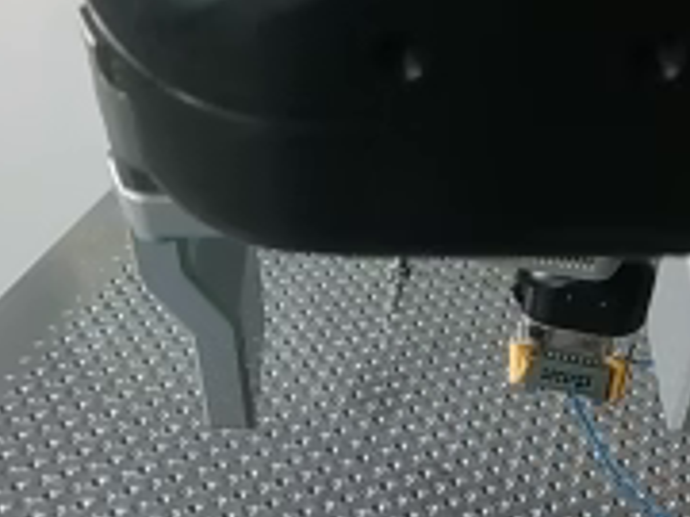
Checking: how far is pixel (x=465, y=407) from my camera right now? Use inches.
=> 30.4
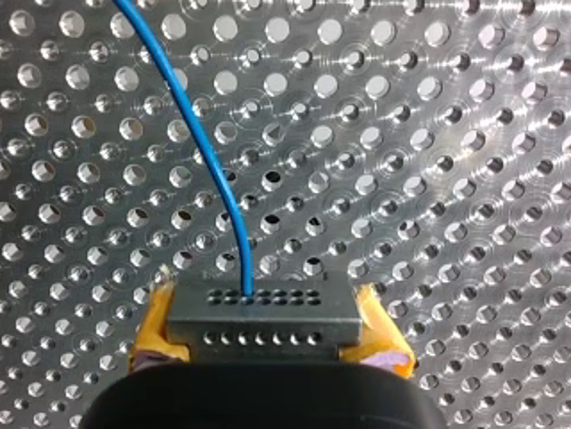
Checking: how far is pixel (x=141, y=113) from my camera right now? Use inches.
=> 8.7
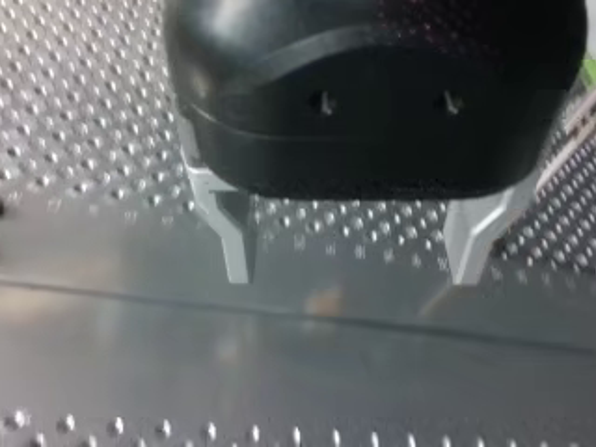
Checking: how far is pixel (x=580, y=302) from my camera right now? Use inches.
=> 15.2
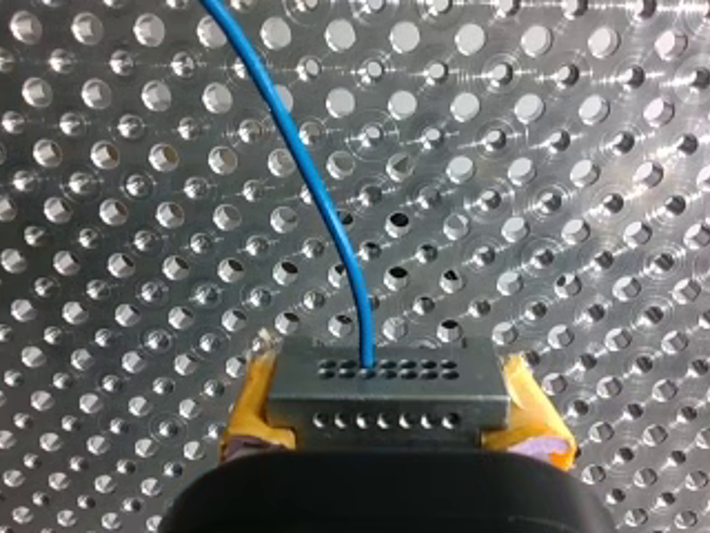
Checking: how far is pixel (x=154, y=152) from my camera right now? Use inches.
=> 9.0
